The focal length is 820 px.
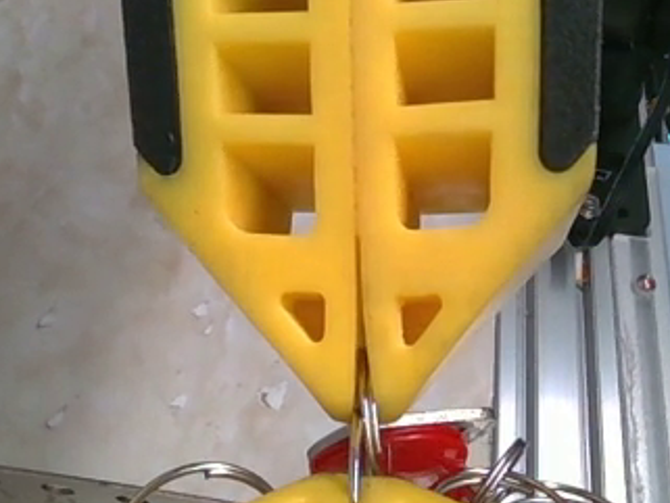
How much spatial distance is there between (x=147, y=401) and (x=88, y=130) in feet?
0.556

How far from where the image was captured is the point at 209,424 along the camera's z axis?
0.372 meters

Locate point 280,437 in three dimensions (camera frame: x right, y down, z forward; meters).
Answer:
(-0.024, 0.082, 0.370)

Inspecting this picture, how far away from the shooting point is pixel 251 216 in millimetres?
96

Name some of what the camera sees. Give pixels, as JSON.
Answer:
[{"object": "red key tag", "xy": [414, 447]}]

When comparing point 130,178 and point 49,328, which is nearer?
point 49,328

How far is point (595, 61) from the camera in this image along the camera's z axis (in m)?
0.082

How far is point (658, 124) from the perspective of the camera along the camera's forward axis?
45.3 centimetres

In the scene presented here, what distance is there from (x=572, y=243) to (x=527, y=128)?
1.197 ft

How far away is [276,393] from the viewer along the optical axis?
38.1 centimetres

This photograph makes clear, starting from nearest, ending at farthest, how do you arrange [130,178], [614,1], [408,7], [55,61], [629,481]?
[408,7]
[629,481]
[614,1]
[130,178]
[55,61]

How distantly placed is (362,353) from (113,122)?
402 millimetres

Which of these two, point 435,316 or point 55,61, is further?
point 55,61

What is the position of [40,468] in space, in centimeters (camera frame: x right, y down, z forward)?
(-12.7, 9.4, 36.0)

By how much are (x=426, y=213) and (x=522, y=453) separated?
291 millimetres

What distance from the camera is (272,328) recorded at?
94 mm

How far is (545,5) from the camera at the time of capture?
0.268 feet

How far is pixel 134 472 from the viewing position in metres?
0.359
